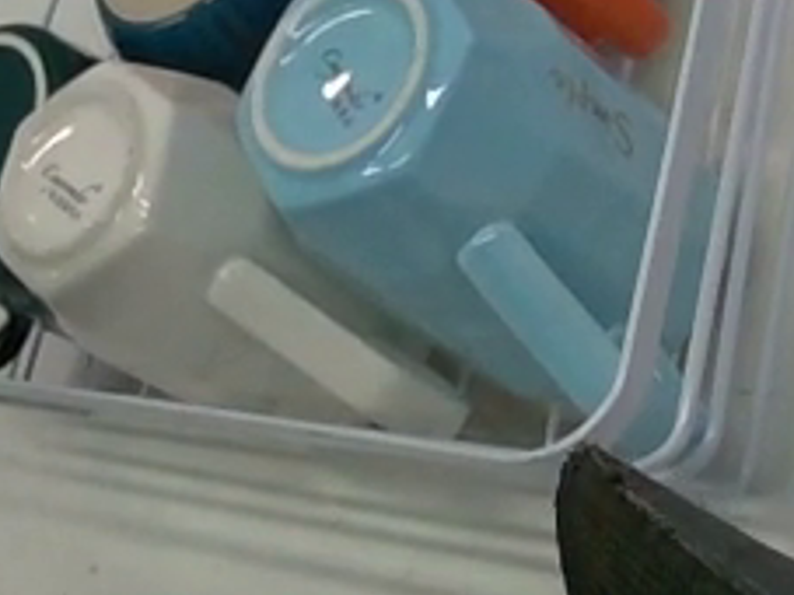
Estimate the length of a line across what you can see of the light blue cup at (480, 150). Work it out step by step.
Real size ≈ 7.0 cm
Edge pixels: (380, 301), (561, 30)
Size in the image = √((561 - 380)² + (301 - 30)²) = 326 px
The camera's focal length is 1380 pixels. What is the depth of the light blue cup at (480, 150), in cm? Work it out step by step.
Distance from the camera = focal length · real size / size in the image = 1380 · 7.0 / 326 = 29.6 cm
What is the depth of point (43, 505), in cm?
50.0
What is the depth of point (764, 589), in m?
0.10
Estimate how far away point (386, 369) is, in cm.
32.5
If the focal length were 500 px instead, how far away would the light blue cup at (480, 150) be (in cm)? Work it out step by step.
Distance from the camera = focal length · real size / size in the image = 500 · 7.0 / 326 = 10.7 cm
